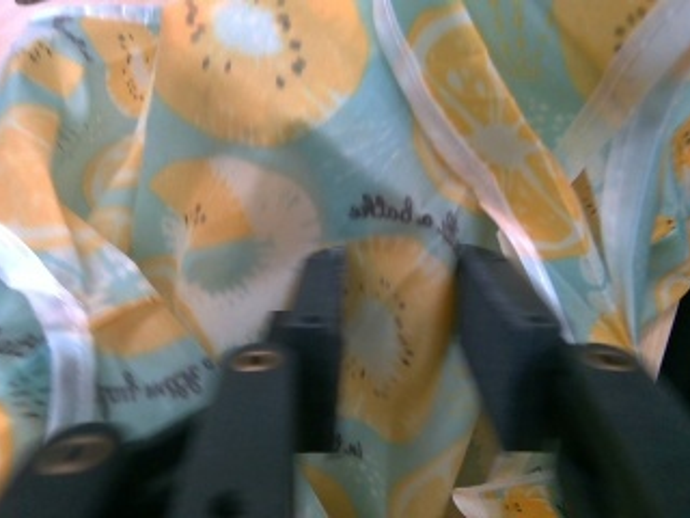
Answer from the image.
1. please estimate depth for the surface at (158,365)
10.3 centimetres
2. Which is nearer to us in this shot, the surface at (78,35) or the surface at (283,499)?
the surface at (283,499)
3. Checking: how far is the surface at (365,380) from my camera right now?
10.1 centimetres
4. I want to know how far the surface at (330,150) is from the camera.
10.2 centimetres
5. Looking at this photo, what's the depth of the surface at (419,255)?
10.0 centimetres
